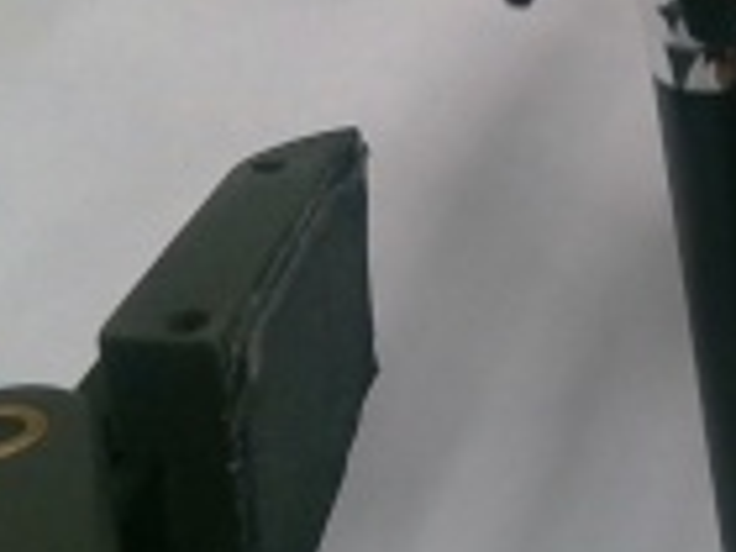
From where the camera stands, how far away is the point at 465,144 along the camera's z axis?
0.746 feet

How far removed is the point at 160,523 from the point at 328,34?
0.163m

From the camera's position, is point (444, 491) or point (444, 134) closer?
point (444, 491)

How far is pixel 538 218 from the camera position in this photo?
0.741 feet

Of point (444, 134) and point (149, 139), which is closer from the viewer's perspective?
point (149, 139)

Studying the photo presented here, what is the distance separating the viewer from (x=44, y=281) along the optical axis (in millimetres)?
172

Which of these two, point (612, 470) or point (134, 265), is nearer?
point (134, 265)

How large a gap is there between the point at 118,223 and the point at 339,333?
93mm

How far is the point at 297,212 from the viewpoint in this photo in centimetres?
9.0

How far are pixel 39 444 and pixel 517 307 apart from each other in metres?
0.146

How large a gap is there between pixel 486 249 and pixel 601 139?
0.051 m

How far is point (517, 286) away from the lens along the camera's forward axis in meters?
0.214

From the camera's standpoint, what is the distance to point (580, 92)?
254 millimetres

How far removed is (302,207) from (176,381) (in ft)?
0.070

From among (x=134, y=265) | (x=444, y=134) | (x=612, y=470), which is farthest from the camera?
(x=444, y=134)

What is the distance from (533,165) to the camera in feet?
0.766

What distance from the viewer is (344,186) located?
0.321ft

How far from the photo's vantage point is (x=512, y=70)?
247 millimetres

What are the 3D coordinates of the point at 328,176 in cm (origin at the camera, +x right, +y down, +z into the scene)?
(-0.3, -0.8, 9.6)

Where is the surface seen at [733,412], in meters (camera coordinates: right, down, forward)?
(0.036, 0.014, 0.110)

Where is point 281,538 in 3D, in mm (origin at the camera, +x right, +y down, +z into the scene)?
(-6, 18, 82)

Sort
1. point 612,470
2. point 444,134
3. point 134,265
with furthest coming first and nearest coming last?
point 444,134
point 612,470
point 134,265
